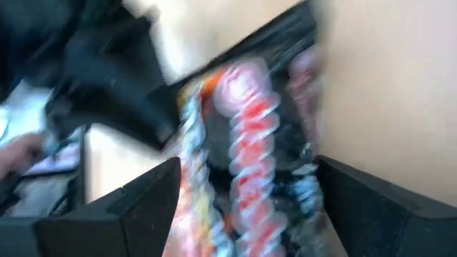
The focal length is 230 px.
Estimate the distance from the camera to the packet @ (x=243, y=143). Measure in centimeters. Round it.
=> The packet @ (x=243, y=143) sits about 10 cm away.
